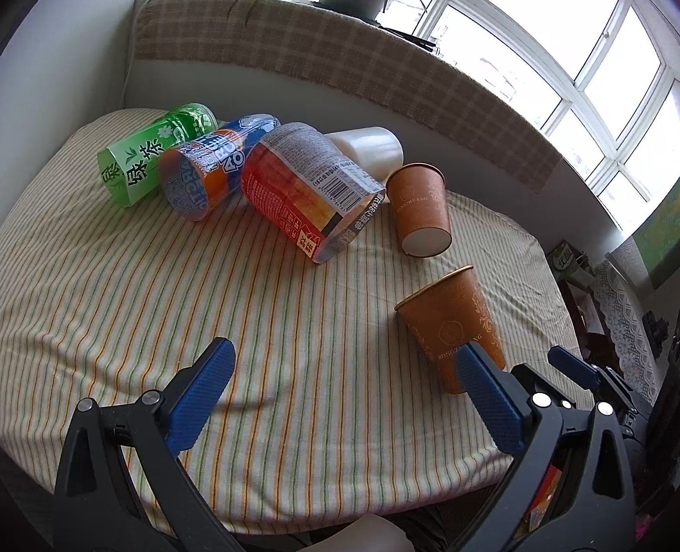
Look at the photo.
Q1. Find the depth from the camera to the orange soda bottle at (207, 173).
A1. 6.4 inches

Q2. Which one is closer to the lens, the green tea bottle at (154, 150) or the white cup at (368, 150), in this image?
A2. the green tea bottle

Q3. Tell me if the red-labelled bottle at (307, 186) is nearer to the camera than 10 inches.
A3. yes

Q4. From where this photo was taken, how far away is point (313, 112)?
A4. 15.5 inches

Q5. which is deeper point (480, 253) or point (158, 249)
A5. point (480, 253)

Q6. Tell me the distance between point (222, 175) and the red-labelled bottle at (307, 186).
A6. 2.7 inches

